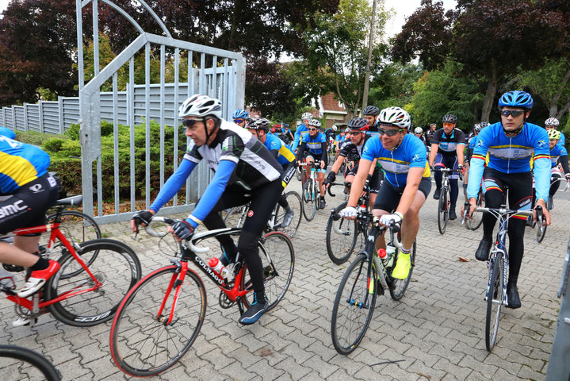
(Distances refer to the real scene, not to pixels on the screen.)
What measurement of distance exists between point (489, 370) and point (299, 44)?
1411cm

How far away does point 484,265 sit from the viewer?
18.3 feet

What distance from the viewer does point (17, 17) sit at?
24.6 meters

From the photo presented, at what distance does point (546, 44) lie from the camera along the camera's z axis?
15336 millimetres

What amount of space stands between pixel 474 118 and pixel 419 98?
562cm

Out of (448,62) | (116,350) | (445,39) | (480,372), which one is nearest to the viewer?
(116,350)

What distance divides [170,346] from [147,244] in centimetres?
314

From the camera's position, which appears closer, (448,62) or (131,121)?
(131,121)

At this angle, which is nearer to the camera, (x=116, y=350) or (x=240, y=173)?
(x=116, y=350)

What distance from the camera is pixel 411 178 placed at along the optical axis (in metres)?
3.63

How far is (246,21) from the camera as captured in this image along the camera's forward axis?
14172mm

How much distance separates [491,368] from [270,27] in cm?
1380

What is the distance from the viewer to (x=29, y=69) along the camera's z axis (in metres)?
23.1

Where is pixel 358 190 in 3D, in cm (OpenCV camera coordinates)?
(72, 0, 371)

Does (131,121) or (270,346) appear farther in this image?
(131,121)

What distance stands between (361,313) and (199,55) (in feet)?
45.4

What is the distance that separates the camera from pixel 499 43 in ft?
53.8

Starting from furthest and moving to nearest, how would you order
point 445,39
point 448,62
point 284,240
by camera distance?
1. point 448,62
2. point 445,39
3. point 284,240

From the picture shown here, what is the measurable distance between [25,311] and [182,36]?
508 inches

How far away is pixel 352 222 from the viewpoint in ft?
19.0

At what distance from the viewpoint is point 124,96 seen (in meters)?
13.1

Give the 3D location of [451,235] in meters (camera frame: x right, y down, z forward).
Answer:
(3.21, 0.86, 7.30)

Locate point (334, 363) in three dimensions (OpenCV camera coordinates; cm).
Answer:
(40, 140, 305)
